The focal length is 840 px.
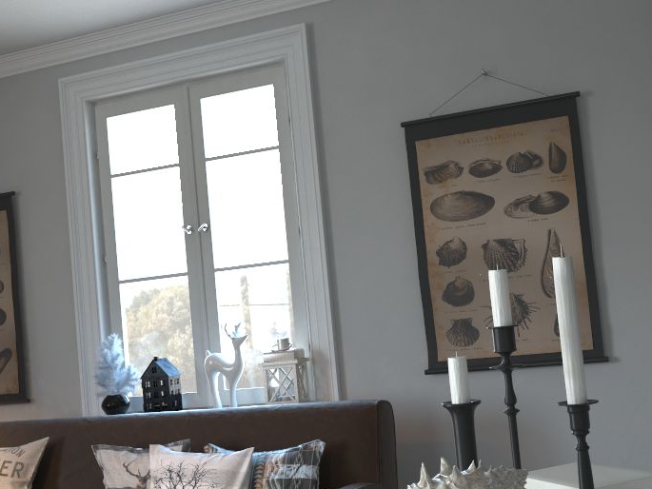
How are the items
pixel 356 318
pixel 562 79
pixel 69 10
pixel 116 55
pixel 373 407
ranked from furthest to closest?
1. pixel 116 55
2. pixel 69 10
3. pixel 356 318
4. pixel 562 79
5. pixel 373 407

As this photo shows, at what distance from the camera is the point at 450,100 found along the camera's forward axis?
377 centimetres

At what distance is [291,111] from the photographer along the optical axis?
4.06 meters

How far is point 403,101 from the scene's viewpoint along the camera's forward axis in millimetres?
3854

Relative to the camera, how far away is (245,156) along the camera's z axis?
4.21m

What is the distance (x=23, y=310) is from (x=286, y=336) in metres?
1.54

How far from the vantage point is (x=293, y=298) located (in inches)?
160

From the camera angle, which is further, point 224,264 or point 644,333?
point 224,264

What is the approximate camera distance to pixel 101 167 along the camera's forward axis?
4535 mm

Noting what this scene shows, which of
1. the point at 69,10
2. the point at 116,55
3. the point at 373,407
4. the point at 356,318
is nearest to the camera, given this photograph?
the point at 373,407

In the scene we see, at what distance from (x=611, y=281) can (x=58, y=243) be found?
284 centimetres

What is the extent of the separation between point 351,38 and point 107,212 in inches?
62.4

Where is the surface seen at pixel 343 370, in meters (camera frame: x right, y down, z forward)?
(0.08, 0.58, 3.89)

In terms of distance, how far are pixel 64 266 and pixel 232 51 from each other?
57.2 inches

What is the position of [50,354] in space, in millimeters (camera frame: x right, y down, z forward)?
(-1455, 585, 4549)

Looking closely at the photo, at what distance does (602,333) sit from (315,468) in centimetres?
132

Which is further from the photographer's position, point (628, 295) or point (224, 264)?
point (224, 264)

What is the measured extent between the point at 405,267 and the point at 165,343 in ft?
4.44

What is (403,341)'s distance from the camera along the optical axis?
3787 mm

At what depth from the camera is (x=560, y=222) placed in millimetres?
3504

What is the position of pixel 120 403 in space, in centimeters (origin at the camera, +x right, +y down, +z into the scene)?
(-101, 79, 420)

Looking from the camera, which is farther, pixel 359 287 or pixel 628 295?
pixel 359 287

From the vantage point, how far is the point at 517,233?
11.7ft
